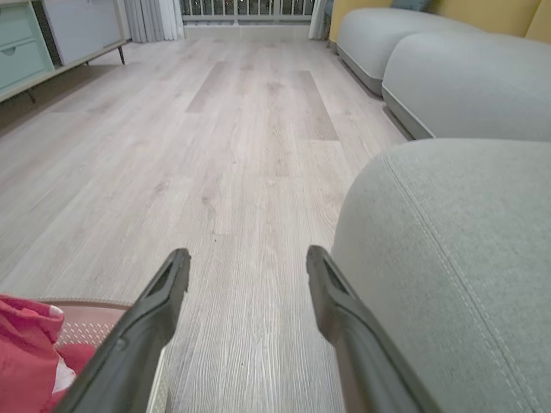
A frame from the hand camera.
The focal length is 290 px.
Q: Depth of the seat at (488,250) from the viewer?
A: The depth is 272 millimetres.
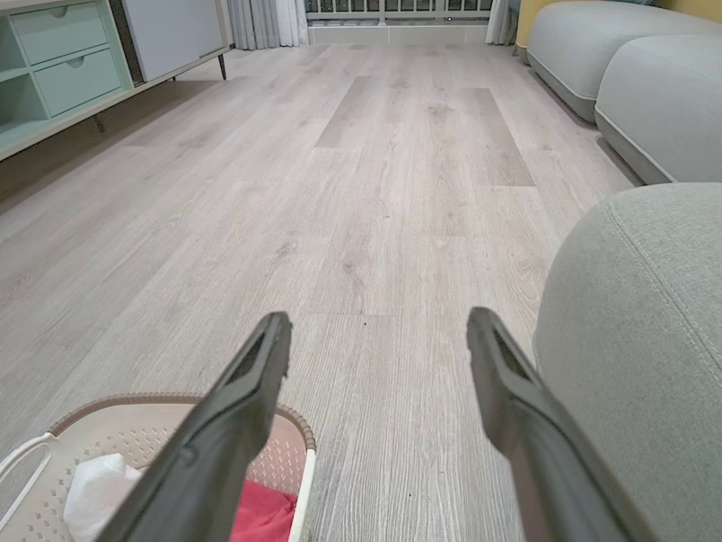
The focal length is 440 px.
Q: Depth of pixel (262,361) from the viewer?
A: The depth is 102 millimetres.
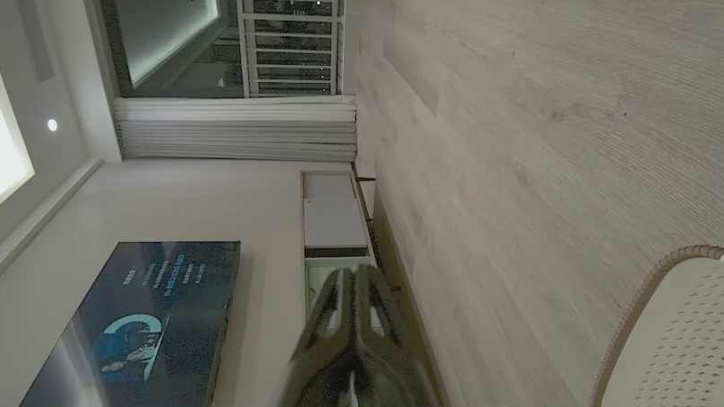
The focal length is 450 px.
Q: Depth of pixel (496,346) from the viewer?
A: The depth is 1203 millimetres.
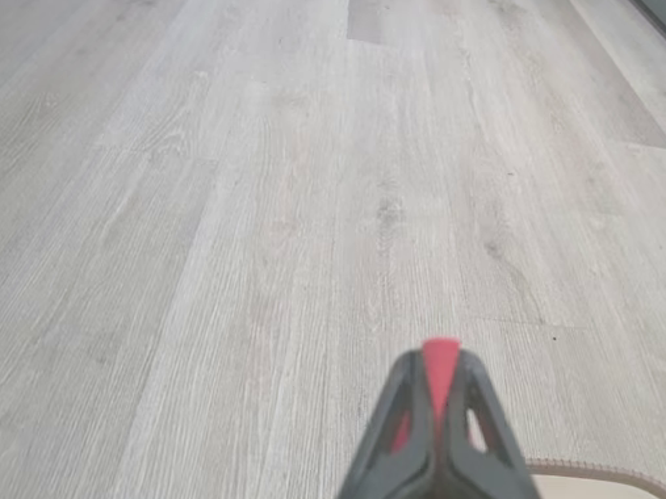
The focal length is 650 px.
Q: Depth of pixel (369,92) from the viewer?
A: The depth is 1370 millimetres.
